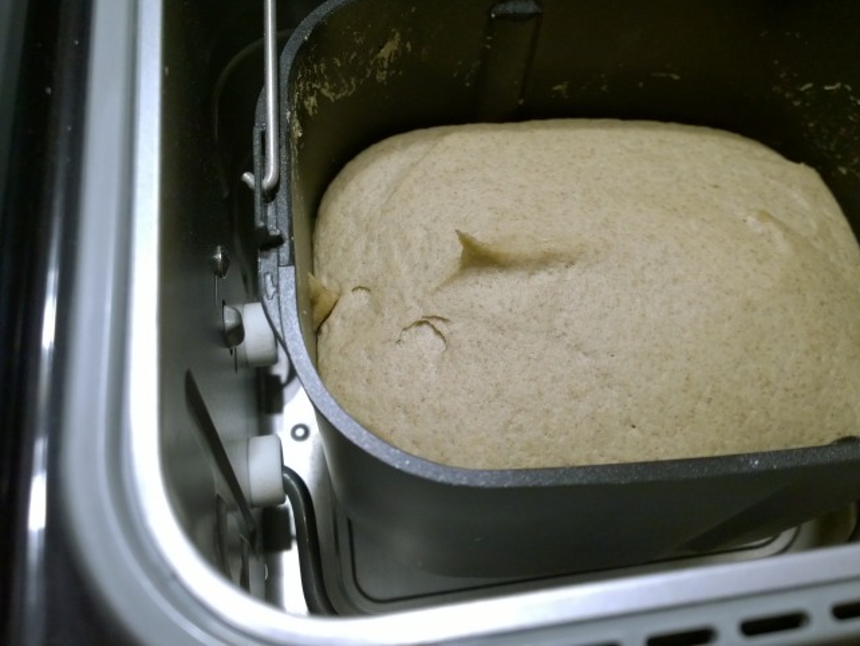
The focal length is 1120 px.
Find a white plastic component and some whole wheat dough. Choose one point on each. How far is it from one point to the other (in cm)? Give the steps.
White plastic component: pixel (265, 471), depth ≈ 34.2 cm
Whole wheat dough: pixel (596, 298), depth ≈ 33.3 cm
Offset in the image plane ≈ 11.3 cm
Depth offset = 34.2 − 33.3 = 0.9 cm
Distance = √(offset in the image plane² + depth offset²) = √(11.3² + 0.9²) = 11.3 cm
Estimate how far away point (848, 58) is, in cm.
37.2
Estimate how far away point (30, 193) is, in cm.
28.5
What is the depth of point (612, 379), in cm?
32.5
